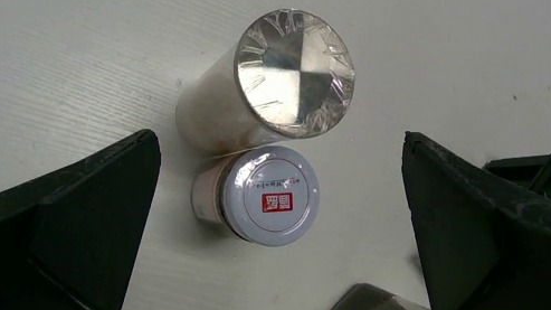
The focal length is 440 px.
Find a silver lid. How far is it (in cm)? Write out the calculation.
Position in the image: (294, 65)
Opposite edges: (259, 19), (331, 127)
Apparent size = sqrt((331 - 259)^2 + (127 - 19)^2) = 130 px
Real size: about 6.7 cm
Distance from the camera = focal length * real size / apparent size = 440 * 6.7 / 130 = 22.7 cm
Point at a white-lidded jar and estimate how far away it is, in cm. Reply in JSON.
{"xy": [259, 193], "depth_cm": 26.5}
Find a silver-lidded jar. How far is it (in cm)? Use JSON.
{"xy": [282, 86], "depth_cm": 22.2}
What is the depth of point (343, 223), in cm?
39.4
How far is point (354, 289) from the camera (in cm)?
38.0
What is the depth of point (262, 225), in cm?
26.2
